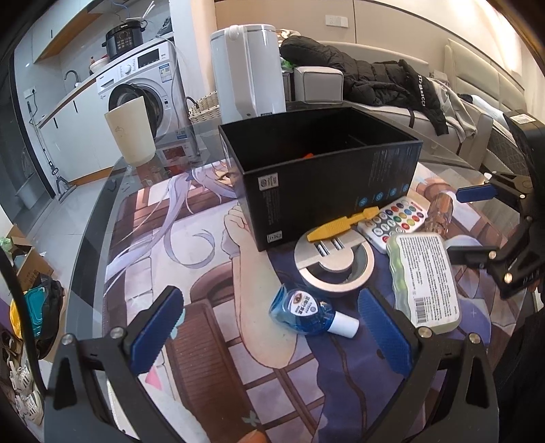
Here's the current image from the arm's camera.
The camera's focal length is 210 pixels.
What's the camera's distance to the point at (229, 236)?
0.186 metres.
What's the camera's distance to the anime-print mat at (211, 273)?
0.160 metres.
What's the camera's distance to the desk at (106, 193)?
0.290 metres.
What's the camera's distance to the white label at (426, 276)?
0.114 metres.
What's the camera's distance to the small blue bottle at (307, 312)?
0.114 metres.
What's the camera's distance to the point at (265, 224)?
0.151 metres.
